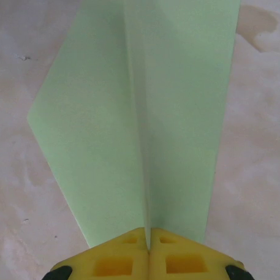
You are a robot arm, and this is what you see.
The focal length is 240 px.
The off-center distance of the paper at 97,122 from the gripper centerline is 25 mm left.
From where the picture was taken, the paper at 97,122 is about 121 mm away.
